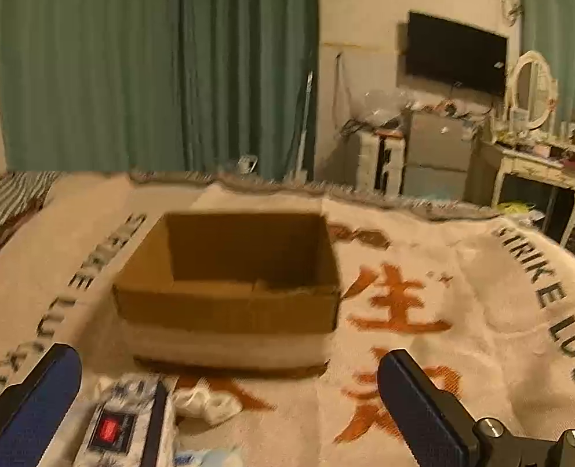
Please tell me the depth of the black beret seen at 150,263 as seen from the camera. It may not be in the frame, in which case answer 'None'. None
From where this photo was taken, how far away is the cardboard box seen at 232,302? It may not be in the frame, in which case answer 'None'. Approx. 0.304 m.
